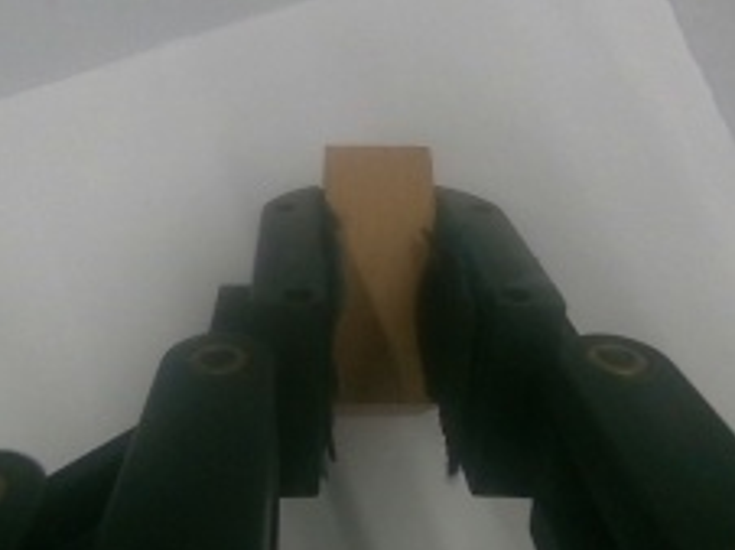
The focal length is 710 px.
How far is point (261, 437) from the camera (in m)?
0.062
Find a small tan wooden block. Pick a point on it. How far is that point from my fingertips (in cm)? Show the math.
Where the fingertips would meet: at (373, 272), depth ≈ 11.2 cm
Small tan wooden block: at (378, 177), depth ≈ 9.8 cm
Ahead = object depth - fingertip depth = 9.8 - 11.2 = -1.4 cm
Right of the fingertips ≈ 0.0 cm
Down from the fingertips ≈ -1.4 cm
Total distance = sqrt(ahead^2 + right^2 + down^2) = sqrt((-1.4)^2 + 0.0^2 + (-1.4)^2) = 2.0 cm
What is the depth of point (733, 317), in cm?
11.8
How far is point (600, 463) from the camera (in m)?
0.060
